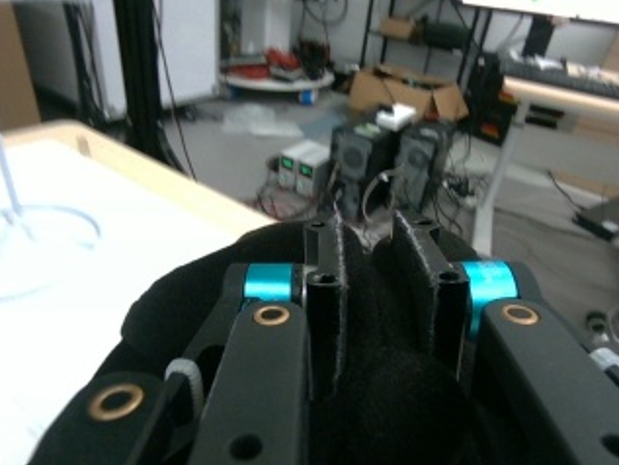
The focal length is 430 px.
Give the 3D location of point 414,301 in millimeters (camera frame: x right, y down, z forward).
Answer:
(23, 15, 93)

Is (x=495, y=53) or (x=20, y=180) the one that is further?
(x=495, y=53)

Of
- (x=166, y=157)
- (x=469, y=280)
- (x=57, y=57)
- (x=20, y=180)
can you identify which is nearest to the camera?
(x=469, y=280)

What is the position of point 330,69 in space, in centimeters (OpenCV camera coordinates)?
(15.9, -118.0, 306.4)

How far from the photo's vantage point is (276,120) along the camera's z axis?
260.8cm

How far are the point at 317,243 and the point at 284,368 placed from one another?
47 mm

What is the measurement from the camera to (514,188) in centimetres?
208.7

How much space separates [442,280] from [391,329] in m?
0.017

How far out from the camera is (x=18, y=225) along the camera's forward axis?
398 mm

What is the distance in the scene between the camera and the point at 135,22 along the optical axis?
121.8cm

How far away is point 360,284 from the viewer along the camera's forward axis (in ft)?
0.336

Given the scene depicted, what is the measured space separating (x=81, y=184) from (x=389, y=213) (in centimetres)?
138.5

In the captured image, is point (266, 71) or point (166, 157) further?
point (266, 71)

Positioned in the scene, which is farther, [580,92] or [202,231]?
[580,92]

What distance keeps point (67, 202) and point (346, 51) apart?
9.956 feet

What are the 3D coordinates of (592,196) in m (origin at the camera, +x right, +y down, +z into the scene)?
(1.437, -0.183, 2.091)

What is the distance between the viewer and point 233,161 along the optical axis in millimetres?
2090

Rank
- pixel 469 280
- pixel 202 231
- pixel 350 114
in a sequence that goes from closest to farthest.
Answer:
pixel 469 280
pixel 202 231
pixel 350 114

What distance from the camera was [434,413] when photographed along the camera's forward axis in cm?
7.2

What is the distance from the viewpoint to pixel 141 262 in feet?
1.222

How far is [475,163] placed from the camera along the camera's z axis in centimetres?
226.1

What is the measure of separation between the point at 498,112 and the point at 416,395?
105.73 inches
